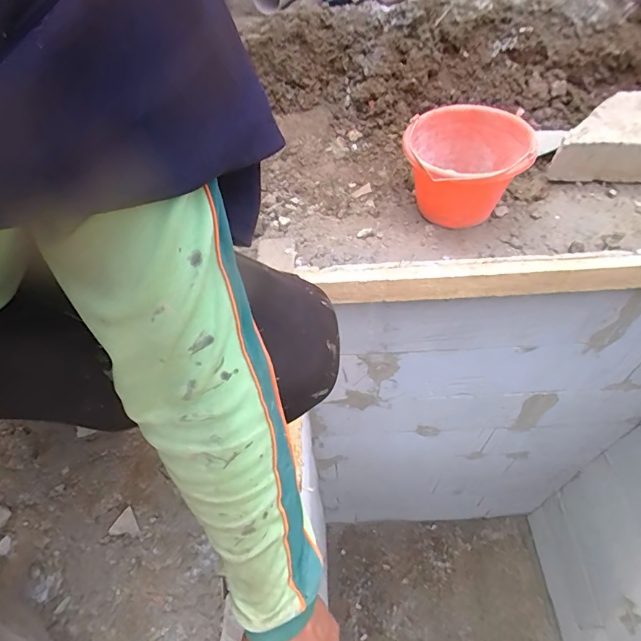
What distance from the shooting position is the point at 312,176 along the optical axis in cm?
100.0

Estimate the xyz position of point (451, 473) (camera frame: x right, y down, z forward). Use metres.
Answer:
(0.450, 0.524, 1.438)

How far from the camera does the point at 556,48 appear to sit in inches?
42.15

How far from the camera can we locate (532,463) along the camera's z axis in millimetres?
1383

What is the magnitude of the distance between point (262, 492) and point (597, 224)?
89.8cm

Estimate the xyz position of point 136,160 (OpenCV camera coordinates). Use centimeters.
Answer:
(-9.5, -8.3, 21.6)

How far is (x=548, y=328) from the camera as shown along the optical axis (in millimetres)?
843

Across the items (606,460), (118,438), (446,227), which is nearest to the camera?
(118,438)

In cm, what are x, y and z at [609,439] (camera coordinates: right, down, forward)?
(86.3, 35.5, 125.3)

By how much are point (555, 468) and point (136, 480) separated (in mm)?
1379

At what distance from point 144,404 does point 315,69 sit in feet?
3.225

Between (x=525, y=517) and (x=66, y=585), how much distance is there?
74.02 inches

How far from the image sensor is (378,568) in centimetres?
178.0

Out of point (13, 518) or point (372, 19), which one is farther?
point (372, 19)

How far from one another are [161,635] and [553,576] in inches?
67.68

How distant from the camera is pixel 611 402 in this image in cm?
106.6

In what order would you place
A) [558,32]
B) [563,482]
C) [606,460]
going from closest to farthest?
[558,32] < [606,460] < [563,482]

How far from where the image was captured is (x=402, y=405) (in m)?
1.076

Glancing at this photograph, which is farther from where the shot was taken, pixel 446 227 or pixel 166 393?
pixel 446 227

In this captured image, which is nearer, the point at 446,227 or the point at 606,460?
the point at 446,227

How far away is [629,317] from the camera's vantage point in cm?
85.9

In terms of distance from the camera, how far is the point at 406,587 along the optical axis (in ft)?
5.695

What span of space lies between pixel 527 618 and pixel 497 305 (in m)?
1.568
